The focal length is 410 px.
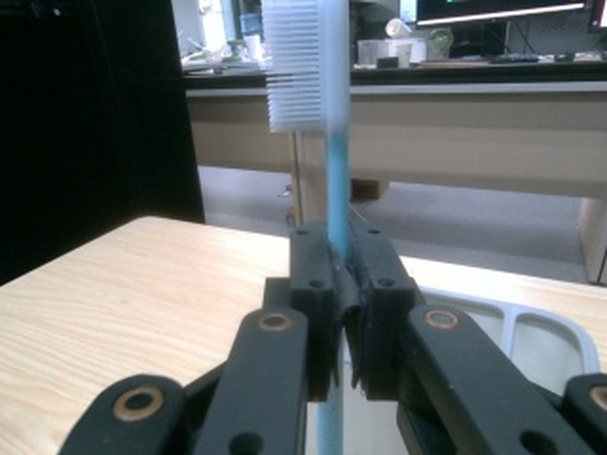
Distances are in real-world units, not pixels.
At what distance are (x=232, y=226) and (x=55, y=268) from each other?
5.311ft

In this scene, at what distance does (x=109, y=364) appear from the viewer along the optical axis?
0.370 metres

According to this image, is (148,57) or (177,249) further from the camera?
(148,57)

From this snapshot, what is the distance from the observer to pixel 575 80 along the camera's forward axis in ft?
3.679

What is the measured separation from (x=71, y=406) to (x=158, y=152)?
1.263 m

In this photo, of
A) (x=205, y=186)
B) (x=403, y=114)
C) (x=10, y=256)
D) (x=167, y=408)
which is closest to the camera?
(x=167, y=408)

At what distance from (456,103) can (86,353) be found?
4.426 ft

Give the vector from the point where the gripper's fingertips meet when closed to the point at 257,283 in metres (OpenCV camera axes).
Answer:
(-0.061, 0.058, 0.362)

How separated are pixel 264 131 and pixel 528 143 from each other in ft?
3.330

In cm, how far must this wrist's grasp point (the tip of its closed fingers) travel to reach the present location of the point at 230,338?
30.3

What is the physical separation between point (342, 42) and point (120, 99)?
58.61 inches

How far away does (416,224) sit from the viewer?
1.998 m

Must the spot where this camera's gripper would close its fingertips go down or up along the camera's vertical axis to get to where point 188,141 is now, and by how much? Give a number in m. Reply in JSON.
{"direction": "up", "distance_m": 0.307}

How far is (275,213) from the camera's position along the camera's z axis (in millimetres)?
2265

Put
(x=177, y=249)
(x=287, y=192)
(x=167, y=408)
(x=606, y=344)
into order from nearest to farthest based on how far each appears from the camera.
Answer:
(x=167, y=408), (x=606, y=344), (x=177, y=249), (x=287, y=192)

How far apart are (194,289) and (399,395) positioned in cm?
42.2

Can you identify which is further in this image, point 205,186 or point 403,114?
point 205,186

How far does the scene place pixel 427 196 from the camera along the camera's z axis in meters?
2.311

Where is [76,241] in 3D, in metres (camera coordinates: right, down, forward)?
(-0.799, 0.050, 1.435)

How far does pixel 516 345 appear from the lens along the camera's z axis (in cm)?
21.7

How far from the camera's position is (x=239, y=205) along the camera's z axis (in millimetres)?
2415

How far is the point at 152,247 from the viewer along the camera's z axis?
0.583 m

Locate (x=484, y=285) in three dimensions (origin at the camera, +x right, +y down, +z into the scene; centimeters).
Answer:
(18.9, 6.0, 43.3)

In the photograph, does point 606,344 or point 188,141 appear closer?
point 606,344

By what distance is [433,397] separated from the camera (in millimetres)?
62

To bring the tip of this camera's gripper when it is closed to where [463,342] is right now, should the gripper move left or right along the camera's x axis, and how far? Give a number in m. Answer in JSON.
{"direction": "right", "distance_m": 0.018}

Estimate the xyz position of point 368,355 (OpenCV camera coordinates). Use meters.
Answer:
(0.012, 0.024, 0.079)
